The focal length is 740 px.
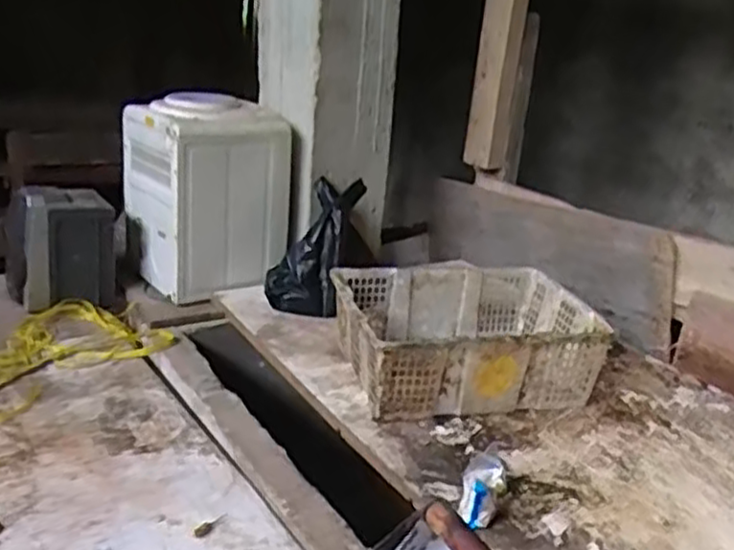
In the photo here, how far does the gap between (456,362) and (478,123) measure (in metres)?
0.95

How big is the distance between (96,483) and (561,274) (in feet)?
4.04

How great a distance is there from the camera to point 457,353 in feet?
4.20

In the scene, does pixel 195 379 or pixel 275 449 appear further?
pixel 195 379

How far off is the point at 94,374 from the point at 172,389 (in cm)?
16.4

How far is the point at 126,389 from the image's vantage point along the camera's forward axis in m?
1.39

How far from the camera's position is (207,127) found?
170.6 centimetres

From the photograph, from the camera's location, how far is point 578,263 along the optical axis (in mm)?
1850

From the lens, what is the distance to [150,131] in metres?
1.69

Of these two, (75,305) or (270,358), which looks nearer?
(270,358)

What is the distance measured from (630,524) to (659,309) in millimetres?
683

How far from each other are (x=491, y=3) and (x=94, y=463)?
4.834ft

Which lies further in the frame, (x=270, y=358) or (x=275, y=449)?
(x=270, y=358)

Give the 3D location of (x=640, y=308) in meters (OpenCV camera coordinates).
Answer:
(0.627, 0.076, 1.689)

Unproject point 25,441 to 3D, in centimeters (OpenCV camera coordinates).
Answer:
(-55.4, 26.9, 119.5)

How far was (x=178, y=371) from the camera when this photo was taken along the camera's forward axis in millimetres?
1493

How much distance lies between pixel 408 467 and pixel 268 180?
847mm

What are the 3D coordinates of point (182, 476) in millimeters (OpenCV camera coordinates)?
(-292, 320, 1169)

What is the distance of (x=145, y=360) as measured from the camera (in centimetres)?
151.0

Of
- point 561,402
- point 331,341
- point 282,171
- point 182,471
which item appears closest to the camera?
point 182,471

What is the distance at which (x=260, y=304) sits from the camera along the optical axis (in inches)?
67.03

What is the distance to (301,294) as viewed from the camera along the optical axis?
5.435ft

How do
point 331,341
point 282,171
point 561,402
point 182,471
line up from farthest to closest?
1. point 282,171
2. point 331,341
3. point 561,402
4. point 182,471
